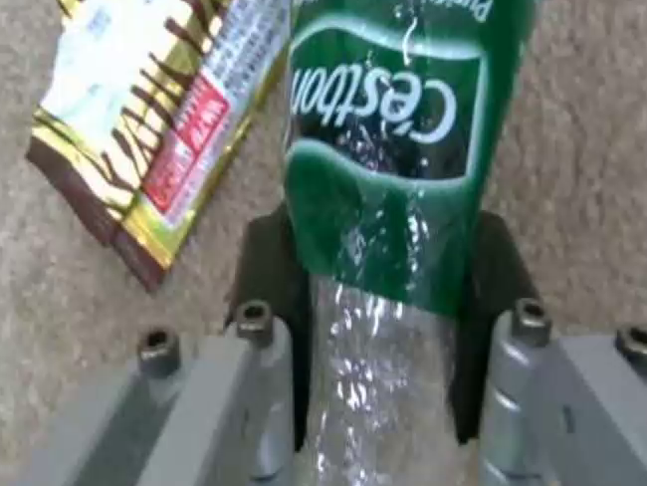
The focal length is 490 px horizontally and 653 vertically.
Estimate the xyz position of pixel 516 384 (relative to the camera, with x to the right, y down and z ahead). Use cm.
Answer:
(3.5, 1.9, 8.9)

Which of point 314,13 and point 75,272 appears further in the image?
point 75,272

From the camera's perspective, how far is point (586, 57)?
0.14 meters

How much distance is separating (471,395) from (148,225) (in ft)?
0.32

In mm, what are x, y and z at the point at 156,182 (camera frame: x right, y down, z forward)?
(-49, -13, 142)

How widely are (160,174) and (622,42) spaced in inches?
5.34

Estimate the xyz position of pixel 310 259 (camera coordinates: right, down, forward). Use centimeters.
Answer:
(-0.3, 0.2, 9.8)

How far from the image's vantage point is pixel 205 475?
6.1 centimetres

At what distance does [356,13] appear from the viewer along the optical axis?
86 mm

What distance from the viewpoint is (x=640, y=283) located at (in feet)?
0.44

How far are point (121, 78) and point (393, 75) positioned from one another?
87 millimetres

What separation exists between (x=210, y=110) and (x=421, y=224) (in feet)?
0.25

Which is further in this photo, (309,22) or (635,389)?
(309,22)

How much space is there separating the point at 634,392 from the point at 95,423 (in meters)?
0.08

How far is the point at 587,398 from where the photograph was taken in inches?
2.81

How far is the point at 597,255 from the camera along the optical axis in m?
0.14

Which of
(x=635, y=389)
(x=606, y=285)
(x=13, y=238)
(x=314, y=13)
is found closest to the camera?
(x=635, y=389)

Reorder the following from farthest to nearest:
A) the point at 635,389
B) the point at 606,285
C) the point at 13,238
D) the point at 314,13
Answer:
the point at 13,238 → the point at 606,285 → the point at 314,13 → the point at 635,389

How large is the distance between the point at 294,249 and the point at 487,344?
4.2 centimetres

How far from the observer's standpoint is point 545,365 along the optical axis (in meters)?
0.08

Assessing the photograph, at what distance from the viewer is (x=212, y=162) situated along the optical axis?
0.14m

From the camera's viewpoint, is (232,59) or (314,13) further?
(232,59)

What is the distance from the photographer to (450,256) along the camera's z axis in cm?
9.5
